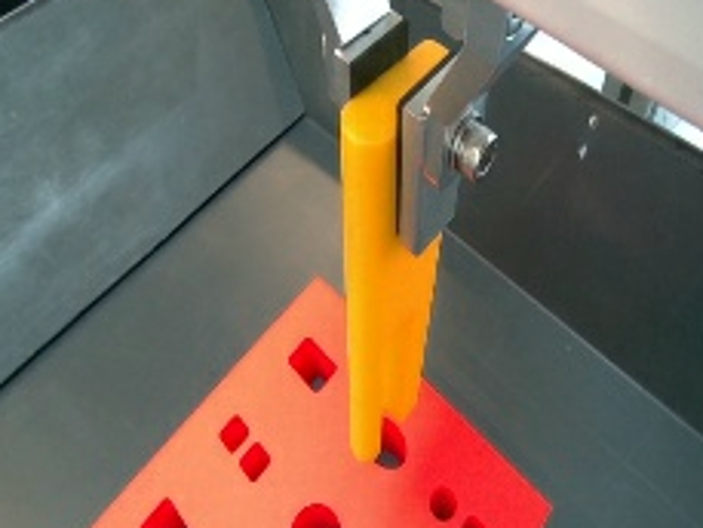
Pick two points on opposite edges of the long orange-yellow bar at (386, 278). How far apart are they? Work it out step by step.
Actual span ≈ 13.4 cm
Edges: (382, 419), (393, 69)
Span in the image = √((393 − 382)² + (419 − 69)²) = 350 px
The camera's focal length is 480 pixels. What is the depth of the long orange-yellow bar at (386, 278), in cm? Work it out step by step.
Depth = focal length × actual span ÷ span in the image = 480 × 13.4 ÷ 350 = 18.4 cm
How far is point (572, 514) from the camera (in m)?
0.366
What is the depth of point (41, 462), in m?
0.412
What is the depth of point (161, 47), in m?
0.505
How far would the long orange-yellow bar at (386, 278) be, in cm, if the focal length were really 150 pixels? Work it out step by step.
Depth = focal length × actual span ÷ span in the image = 150 × 13.4 ÷ 350 = 5.7 cm
